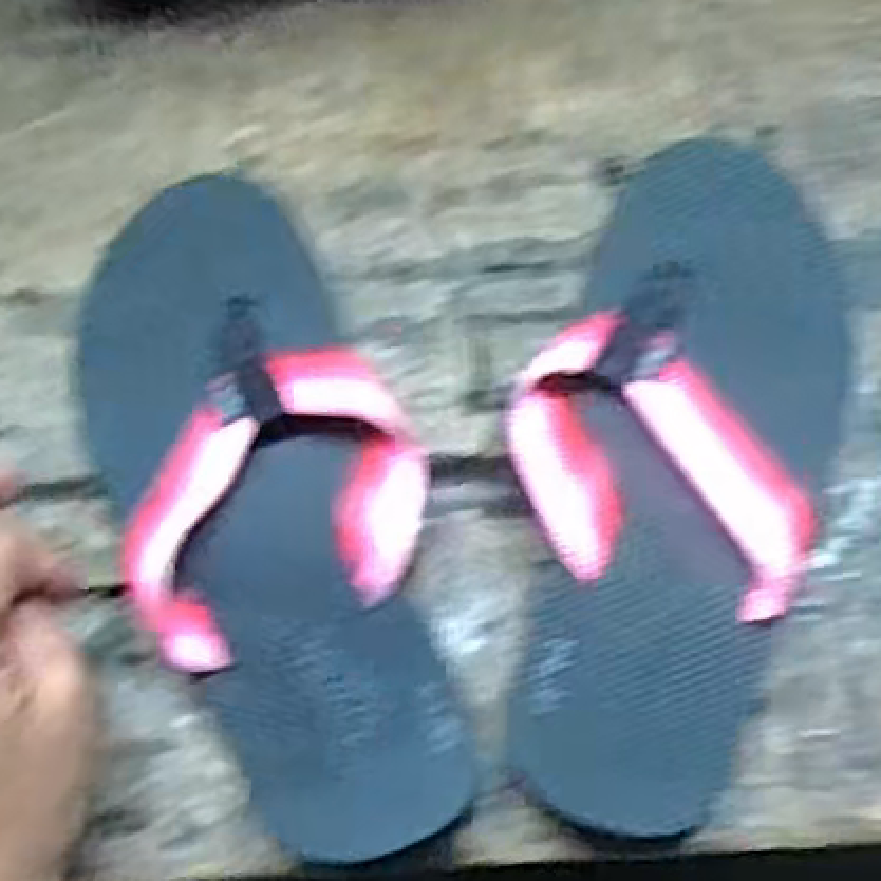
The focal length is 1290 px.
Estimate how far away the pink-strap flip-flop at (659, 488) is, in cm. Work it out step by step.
Endpoints: (744, 144), (579, 832)
True size ≈ 23.5 cm
Size in pixels = √((744 − 579)² + (832 − 144)²) = 708 px
Distance = focal length × true size / size in pixels = 1290 × 23.5 / 708 = 42.8 cm
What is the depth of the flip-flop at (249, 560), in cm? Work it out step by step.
Endpoints: (177, 182), (375, 862)
True size ≈ 23.4 cm
Size in pixels = √((375 − 177)² + (862 − 182)²) = 708 px
Distance = focal length × true size / size in pixels = 1290 × 23.4 / 708 = 42.6 cm
